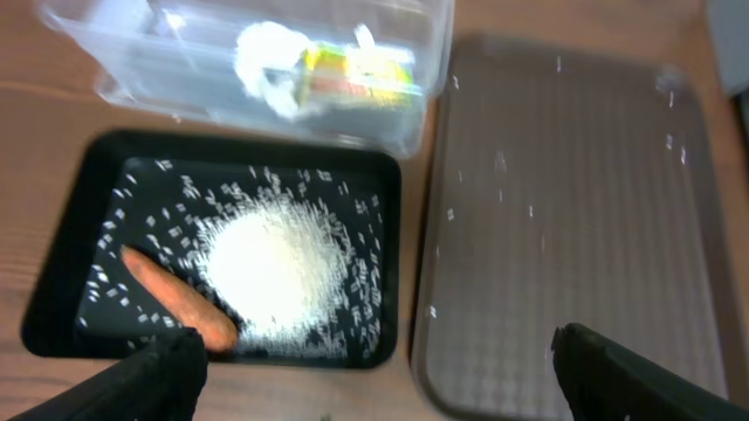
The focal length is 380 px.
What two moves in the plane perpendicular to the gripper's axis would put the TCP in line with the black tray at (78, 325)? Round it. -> It's 0.24 metres left and 0.15 metres down.
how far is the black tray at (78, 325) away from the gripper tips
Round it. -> The black tray at (78, 325) is 0.33 metres away.
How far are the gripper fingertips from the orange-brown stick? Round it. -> Around 0.25 metres, I'd say.
